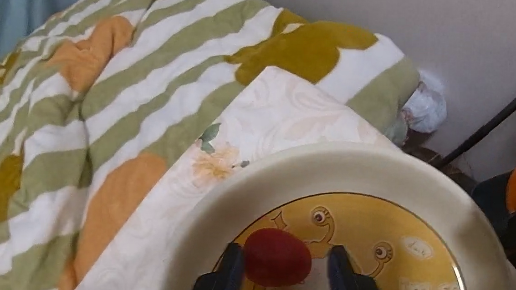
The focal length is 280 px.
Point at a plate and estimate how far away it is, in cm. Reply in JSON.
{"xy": [476, 220], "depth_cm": 13.8}
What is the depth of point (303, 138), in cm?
18.4
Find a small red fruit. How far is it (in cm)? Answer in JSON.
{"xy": [277, 259], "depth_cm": 12.7}
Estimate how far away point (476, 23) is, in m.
0.404
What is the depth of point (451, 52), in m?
0.496
